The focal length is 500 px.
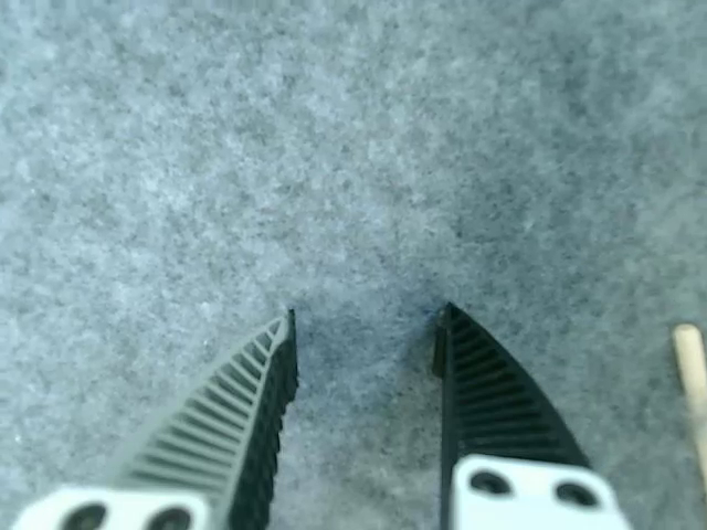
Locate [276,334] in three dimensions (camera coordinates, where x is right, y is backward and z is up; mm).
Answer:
(-17, -112, -15)

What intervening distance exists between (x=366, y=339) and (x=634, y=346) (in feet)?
0.22

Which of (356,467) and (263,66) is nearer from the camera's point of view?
(263,66)

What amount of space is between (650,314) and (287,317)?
0.285ft

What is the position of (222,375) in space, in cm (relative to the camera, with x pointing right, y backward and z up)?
(-2.6, -9.8, -2.1)

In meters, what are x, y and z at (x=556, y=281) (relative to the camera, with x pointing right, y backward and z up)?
(0.047, -0.118, -0.003)

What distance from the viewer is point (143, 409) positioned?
13.1cm

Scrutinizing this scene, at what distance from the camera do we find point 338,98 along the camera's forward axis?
10.8 cm

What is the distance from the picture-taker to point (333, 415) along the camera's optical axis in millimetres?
127

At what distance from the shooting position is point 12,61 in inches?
4.25

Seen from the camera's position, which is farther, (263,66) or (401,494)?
(401,494)

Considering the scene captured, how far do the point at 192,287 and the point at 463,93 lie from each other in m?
0.08

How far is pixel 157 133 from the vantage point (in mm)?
113

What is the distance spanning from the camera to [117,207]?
0.383 ft

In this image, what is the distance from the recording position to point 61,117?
111mm

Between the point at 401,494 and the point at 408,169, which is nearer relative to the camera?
the point at 408,169

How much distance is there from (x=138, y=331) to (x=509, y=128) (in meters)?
0.10

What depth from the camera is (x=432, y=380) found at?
0.410ft

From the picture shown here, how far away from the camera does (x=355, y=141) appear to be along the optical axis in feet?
0.36

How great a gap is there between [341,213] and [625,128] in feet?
0.21
